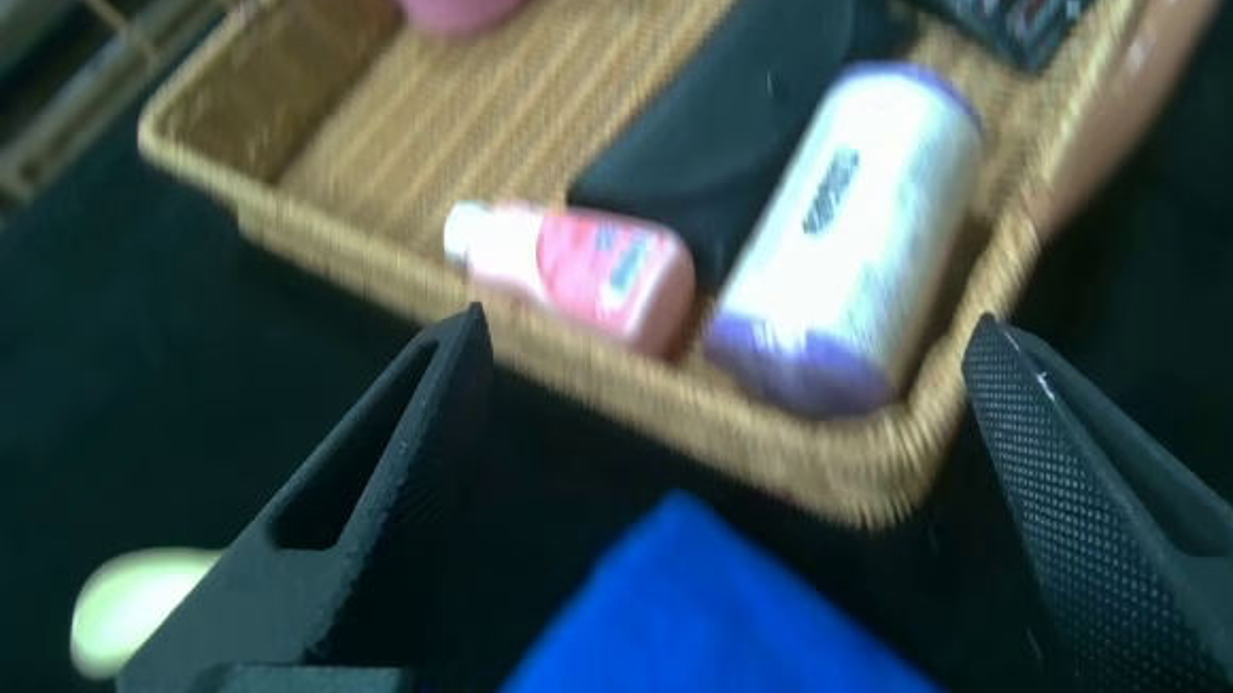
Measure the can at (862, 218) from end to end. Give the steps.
True size ~ 12.5 cm
Edges: (783, 405), (926, 71)
Size in the image = sqrt((926 - 783)**2 + (405 - 71)**2) = 363 px
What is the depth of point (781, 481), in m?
0.243
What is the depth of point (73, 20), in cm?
125.7
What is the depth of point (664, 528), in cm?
22.2
